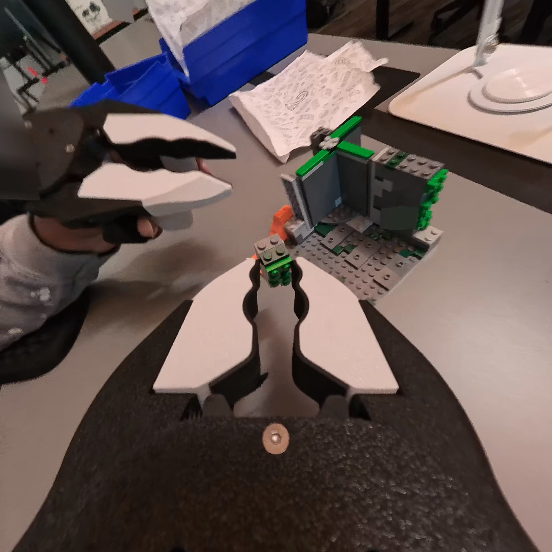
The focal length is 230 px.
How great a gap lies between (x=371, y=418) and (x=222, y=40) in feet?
2.05

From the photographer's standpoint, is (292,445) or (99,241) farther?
(99,241)

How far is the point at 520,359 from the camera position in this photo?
0.15 meters

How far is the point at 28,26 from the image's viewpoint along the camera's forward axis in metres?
3.43

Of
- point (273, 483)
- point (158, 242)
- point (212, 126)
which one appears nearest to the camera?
point (273, 483)

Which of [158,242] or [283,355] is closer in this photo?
[283,355]

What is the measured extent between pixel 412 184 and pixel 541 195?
133mm

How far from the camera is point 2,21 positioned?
11.009 ft

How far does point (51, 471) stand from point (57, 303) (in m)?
0.16

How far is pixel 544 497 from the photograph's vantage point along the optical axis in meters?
0.12

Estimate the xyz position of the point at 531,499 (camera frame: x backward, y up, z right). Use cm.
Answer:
(-12.1, -11.7, 13.3)

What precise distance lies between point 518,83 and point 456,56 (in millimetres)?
119

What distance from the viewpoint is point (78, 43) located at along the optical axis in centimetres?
60.4

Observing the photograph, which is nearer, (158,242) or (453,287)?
(453,287)

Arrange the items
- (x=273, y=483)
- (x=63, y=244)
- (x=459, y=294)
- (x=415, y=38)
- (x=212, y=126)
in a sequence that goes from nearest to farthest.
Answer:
(x=273, y=483)
(x=459, y=294)
(x=63, y=244)
(x=212, y=126)
(x=415, y=38)

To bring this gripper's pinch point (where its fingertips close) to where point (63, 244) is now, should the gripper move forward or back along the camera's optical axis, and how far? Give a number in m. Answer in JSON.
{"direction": "forward", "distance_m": 0.067}

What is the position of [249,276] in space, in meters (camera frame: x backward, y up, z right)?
(-0.110, 0.000, -0.013)

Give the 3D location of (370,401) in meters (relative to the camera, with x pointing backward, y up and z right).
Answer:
(-0.060, -0.033, 0.025)

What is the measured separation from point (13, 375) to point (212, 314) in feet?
1.14

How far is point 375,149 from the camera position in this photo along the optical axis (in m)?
0.28

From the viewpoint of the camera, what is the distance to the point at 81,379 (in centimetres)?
25.1

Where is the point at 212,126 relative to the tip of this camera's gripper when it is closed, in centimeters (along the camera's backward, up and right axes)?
(-31.7, 28.8, -12.6)

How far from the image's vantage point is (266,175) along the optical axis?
0.33 meters

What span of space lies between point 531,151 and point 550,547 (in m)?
0.29

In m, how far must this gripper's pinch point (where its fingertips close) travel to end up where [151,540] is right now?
0.12

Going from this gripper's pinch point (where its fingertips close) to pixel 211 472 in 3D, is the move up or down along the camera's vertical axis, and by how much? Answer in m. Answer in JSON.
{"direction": "down", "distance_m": 0.046}

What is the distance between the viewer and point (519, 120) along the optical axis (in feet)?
0.77
